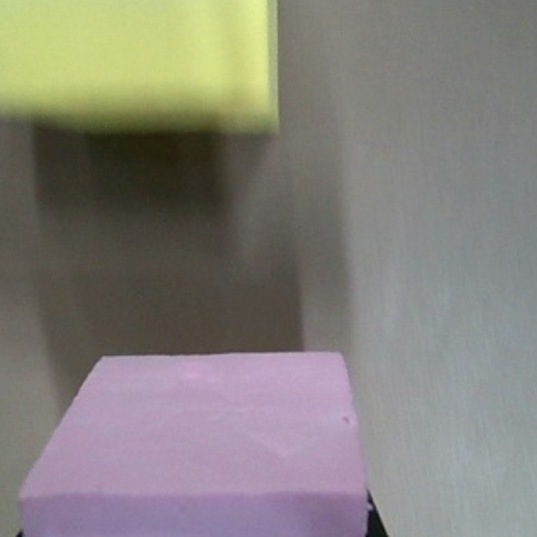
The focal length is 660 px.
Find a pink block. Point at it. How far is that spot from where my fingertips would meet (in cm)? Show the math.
Where the fingertips would meet: at (211, 502), depth ≈ 16.4 cm
Pink block: at (195, 490), depth ≈ 11.2 cm
Ahead = object depth − fingertip depth = 11.2 − 16.4 = -5.2 cm
Right of the fingertips ≈ 0.1 cm
Down from the fingertips ≈ -2.1 cm
Distance = √(ahead² + right² + down²) = √((-5.2)² + 0.1² + (-2.1)²) = 5.6 cm
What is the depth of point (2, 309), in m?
0.21
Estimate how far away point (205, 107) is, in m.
0.14
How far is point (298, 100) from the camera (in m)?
0.19
